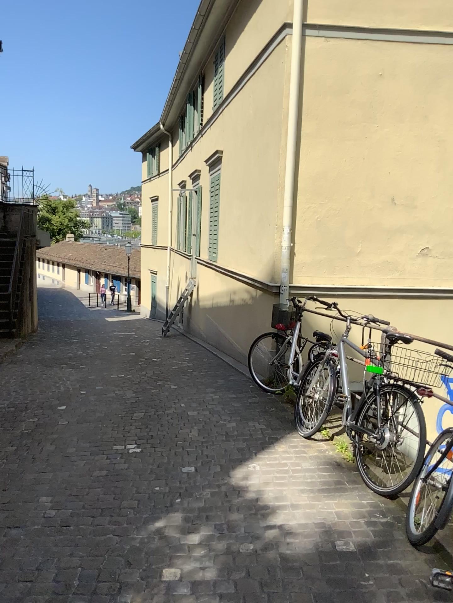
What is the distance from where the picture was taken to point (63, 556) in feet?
8.30

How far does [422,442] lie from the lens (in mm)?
2982

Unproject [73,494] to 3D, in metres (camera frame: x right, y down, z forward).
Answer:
(-0.98, 1.24, 3.19)

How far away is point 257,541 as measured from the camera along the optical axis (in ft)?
8.61

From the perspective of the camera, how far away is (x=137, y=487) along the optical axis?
327 cm

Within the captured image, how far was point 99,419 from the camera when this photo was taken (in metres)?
4.71

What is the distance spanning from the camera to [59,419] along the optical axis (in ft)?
15.4

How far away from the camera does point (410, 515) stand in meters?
2.79

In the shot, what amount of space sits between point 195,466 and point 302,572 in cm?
138

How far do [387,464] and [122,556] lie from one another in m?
1.93

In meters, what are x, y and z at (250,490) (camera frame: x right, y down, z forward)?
(0.15, 1.23, 3.23)

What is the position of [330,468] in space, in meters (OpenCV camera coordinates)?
(0.73, 1.20, 3.55)

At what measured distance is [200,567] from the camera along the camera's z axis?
2.41 meters

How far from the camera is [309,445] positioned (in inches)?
158
